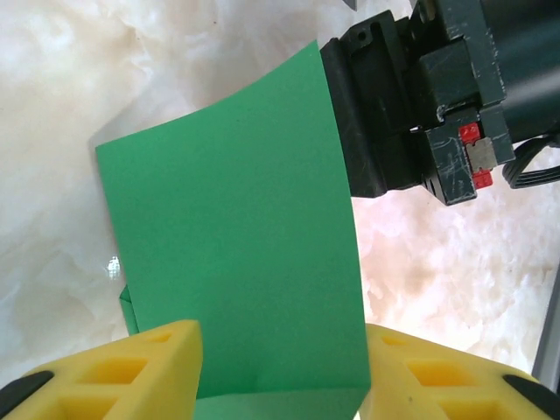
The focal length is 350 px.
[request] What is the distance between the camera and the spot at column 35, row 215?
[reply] That's 12.3cm.
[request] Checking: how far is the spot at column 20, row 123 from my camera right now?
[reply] The depth is 12.5cm.
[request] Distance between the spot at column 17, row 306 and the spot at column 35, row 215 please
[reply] About 3.2cm.
